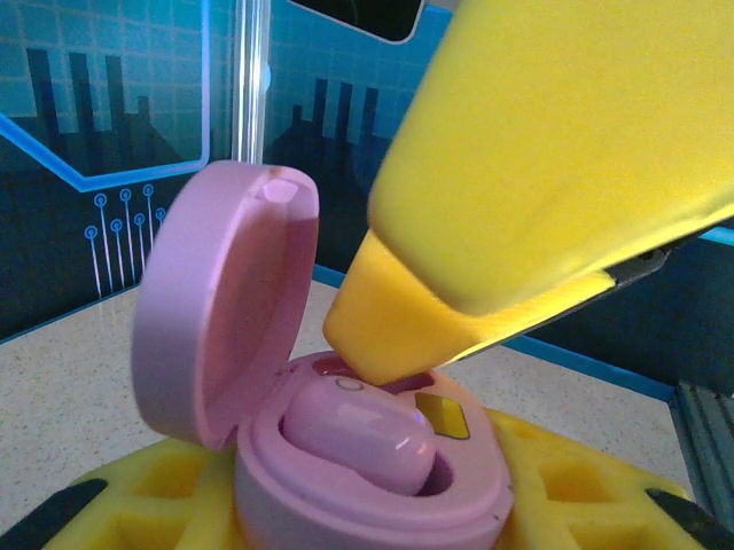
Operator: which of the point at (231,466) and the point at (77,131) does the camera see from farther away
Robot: The point at (77,131).
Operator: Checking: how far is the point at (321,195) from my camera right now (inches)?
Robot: 29.6 in.
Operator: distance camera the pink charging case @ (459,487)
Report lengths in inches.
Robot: 2.1 in.
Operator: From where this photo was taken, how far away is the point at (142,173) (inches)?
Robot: 24.1 in.
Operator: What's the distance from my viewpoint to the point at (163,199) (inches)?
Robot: 25.9 in.
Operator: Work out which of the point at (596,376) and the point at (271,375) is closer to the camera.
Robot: The point at (271,375).
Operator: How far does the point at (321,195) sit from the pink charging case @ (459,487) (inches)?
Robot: 28.4 in.
